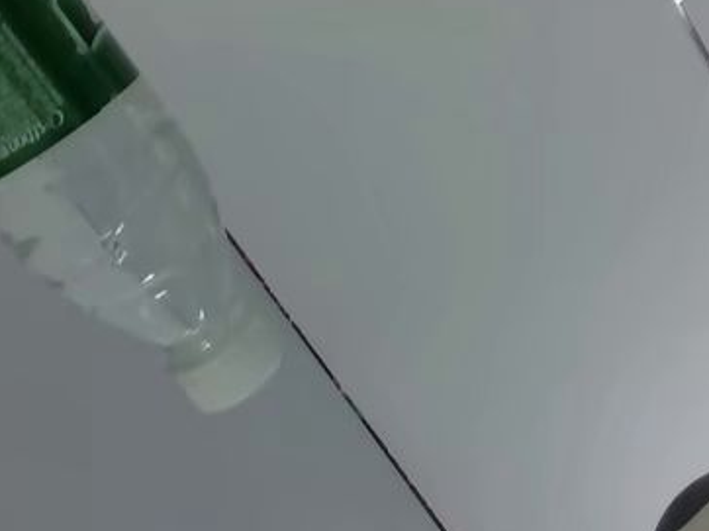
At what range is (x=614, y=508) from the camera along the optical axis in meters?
1.040

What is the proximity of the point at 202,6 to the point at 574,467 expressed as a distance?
0.497 meters

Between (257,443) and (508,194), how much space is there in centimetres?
27.1

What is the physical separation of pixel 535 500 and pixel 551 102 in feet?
1.226

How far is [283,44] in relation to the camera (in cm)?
88.9

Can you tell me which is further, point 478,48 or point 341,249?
point 341,249

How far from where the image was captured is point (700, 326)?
0.939 m

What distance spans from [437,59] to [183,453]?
339 mm

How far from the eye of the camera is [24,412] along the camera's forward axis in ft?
2.421

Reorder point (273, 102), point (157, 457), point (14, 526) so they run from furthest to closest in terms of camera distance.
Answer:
point (273, 102)
point (157, 457)
point (14, 526)

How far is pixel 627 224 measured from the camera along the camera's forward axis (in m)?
0.907

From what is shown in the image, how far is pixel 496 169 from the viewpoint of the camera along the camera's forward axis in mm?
905

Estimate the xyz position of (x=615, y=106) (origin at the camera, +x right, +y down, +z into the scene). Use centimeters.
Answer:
(19.1, -11.6, 86.2)

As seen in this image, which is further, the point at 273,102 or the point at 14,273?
the point at 273,102

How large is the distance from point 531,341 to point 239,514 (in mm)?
280

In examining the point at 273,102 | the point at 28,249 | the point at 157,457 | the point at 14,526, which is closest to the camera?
the point at 28,249

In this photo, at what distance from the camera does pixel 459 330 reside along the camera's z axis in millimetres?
982

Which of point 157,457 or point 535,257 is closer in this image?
point 157,457

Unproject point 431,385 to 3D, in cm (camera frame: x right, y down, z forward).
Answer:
(6.6, 10.2, 101.3)

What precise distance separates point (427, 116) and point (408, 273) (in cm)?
14.0

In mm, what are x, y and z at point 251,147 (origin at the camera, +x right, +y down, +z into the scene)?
(-82, -93, 937)

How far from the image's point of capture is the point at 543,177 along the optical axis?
900 millimetres

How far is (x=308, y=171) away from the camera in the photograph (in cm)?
93.7
